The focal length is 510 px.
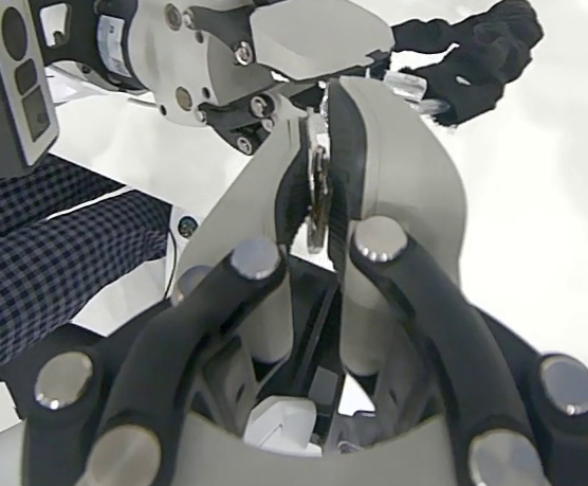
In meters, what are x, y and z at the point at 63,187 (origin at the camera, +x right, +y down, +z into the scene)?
(-0.451, -0.107, 1.009)

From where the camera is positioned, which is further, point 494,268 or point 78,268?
point 78,268

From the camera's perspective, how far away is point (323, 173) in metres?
0.119

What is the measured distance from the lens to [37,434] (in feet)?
0.244

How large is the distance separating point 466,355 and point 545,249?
474 millimetres

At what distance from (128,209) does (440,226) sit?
3.325 ft

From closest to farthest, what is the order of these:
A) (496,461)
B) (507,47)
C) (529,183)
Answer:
(496,461) < (507,47) < (529,183)

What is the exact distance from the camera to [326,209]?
0.120 meters

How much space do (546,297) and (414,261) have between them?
0.494 m

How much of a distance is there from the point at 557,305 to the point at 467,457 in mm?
516

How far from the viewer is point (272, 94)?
20.4 centimetres

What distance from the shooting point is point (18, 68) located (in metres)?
0.171

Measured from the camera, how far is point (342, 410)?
1.052m

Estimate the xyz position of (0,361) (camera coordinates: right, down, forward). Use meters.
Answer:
(-0.457, 0.178, 0.866)

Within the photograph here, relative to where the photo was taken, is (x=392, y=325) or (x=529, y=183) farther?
(x=529, y=183)

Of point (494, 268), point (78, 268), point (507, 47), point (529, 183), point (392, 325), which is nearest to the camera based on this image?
point (392, 325)

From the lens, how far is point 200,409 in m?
0.079

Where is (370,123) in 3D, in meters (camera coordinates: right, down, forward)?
(0.015, -0.024, 0.103)

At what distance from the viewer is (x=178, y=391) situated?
2.86 inches

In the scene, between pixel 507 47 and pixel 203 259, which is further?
pixel 507 47

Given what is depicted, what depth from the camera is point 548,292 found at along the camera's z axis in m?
0.514

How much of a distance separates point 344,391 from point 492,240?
59.6 cm

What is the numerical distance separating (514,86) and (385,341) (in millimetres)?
411
